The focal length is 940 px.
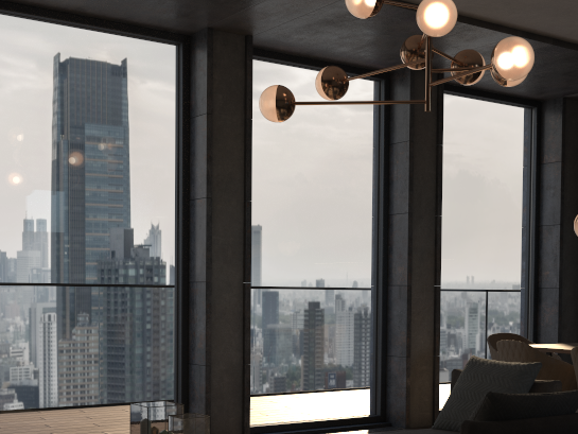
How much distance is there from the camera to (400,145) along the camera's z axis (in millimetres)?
7963

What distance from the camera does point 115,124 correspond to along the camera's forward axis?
672 centimetres

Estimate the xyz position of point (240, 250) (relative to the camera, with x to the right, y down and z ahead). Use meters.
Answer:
(-0.36, 0.25, 6.92)

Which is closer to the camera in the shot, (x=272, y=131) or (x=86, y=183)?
(x=86, y=183)

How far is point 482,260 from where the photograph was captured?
28.5ft

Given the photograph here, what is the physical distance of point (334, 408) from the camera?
7645 mm

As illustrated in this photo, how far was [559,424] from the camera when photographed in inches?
133

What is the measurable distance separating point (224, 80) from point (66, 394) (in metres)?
2.50

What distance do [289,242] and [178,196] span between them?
1026mm

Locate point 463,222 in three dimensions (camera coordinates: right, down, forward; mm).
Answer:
(1602, 52, 8594)

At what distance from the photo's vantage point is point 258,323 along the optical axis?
23.9ft

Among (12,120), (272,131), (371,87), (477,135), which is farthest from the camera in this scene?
(477,135)

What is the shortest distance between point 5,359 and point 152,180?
1.64 metres

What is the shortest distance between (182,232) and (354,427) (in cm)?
219

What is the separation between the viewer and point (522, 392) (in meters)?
4.83

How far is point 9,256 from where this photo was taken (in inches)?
245

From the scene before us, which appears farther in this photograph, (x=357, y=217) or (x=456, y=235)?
(x=456, y=235)

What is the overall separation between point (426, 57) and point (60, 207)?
2863 millimetres

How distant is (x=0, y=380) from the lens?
613 cm

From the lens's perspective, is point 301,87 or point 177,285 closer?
point 177,285

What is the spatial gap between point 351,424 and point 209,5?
3530 millimetres

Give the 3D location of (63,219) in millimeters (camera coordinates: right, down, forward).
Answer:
(-1538, 21, 6460)

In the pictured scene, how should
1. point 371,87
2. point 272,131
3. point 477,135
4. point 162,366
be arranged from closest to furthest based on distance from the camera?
point 162,366 < point 272,131 < point 371,87 < point 477,135
